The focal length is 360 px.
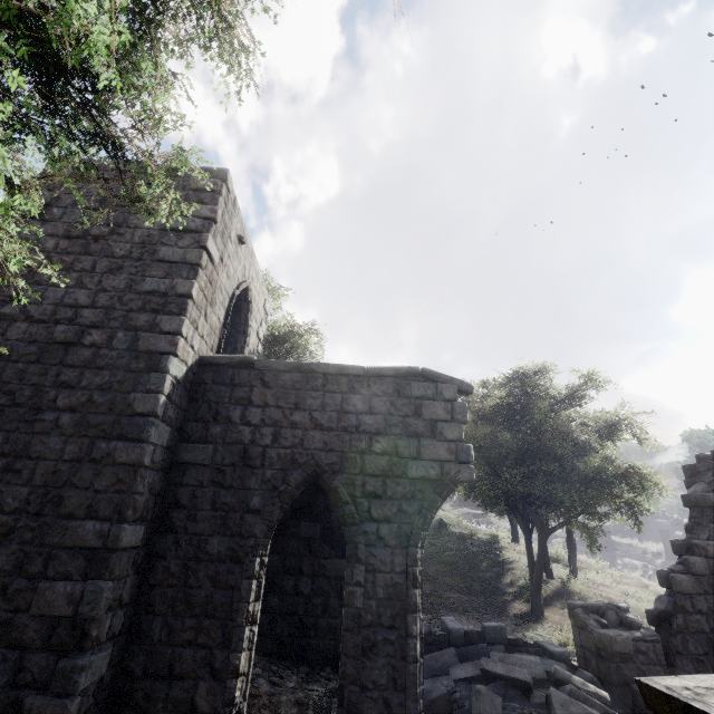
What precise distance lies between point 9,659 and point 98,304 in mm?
5681

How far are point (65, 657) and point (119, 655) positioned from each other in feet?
3.56

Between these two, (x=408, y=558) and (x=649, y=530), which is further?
(x=649, y=530)

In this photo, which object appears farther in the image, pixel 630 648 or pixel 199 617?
pixel 630 648

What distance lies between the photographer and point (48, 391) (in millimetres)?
6387

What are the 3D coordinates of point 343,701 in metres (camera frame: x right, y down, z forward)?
(-0.23, 5.57, 5.78)

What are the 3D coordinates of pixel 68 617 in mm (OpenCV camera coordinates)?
(-4102, 3705, 5078)

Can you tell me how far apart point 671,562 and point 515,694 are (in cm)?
5591

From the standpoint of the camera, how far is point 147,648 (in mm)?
5879

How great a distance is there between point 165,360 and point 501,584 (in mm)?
18479

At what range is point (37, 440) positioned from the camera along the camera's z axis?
604 centimetres

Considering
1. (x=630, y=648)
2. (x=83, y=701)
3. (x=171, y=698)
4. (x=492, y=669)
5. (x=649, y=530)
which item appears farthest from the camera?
(x=649, y=530)

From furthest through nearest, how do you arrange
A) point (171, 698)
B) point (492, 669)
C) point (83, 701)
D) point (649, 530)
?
point (649, 530), point (492, 669), point (171, 698), point (83, 701)

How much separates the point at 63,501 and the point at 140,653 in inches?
110

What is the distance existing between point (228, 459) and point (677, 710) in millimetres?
6844

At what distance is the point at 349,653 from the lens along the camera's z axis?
234 inches

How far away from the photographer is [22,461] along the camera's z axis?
590 centimetres

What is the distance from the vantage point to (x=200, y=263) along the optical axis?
7.59m

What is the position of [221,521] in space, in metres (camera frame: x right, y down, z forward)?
(-2.53, 3.08, 6.68)

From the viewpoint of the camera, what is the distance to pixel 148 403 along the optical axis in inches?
249

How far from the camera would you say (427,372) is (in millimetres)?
8000

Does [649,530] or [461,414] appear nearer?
[461,414]

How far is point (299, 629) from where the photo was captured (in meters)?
8.42
